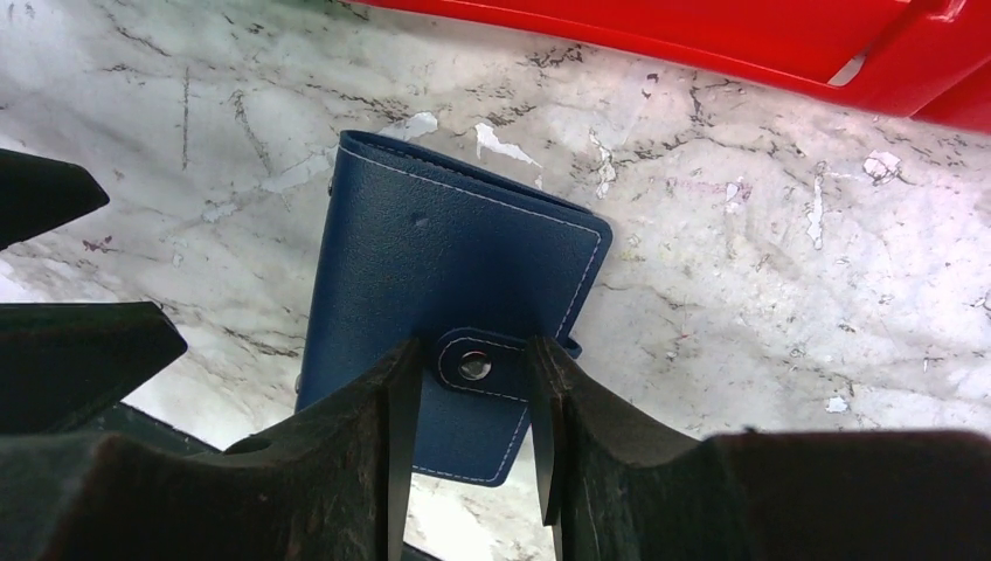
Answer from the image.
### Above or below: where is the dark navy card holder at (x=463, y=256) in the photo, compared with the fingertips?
above

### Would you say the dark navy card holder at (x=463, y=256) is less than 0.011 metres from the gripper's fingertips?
no

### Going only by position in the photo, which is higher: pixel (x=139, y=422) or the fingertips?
the fingertips

